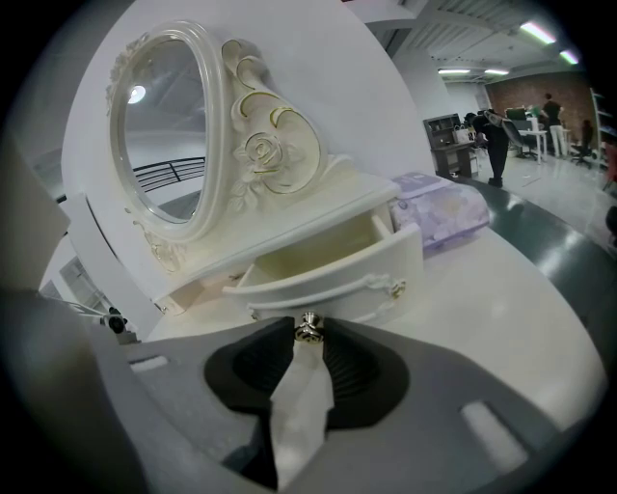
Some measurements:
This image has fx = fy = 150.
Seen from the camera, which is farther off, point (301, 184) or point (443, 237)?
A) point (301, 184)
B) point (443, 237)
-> A)
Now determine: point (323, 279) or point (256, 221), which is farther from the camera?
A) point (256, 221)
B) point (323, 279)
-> A)
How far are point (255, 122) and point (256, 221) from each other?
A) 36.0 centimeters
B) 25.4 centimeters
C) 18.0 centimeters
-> C)
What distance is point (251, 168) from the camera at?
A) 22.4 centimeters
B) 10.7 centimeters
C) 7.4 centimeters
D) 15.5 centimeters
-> A)
